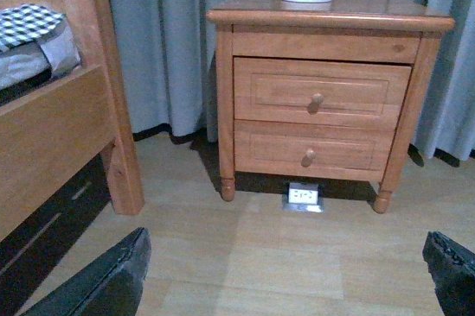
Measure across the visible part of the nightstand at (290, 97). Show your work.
Physical size ≈ 44.4 cm
Opposite edges: (218, 92), (420, 108)
Size in the image = √((420 - 218)² + (108 - 92)²) = 203 px
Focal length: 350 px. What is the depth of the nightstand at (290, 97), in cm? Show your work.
Depth = focal length · physical size / size in the image = 350 · 44.4 / 203 = 76.6 cm
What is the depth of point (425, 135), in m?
1.126
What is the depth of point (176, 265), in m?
0.757
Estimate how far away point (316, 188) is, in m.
0.980
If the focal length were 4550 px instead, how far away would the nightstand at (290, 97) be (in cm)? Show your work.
Depth = focal length · physical size / size in the image = 4550 · 44.4 / 203 = 995.2 cm
